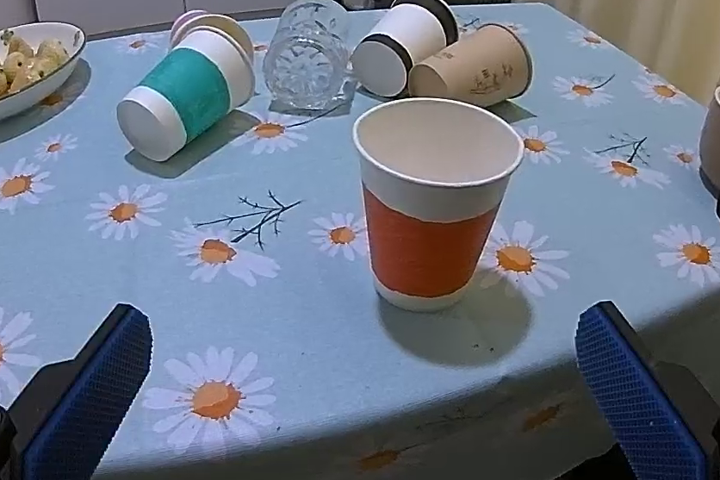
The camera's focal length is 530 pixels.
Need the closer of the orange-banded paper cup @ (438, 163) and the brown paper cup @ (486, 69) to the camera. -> It's the orange-banded paper cup.
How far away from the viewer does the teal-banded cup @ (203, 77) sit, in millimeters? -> That's 363 millimeters.
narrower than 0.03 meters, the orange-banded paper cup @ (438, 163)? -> no
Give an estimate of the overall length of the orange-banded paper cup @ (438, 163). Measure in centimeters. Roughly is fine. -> I'd put the orange-banded paper cup @ (438, 163) at 10 centimeters.
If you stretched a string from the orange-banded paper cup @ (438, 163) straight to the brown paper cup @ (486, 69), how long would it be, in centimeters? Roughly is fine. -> Around 17 centimeters.
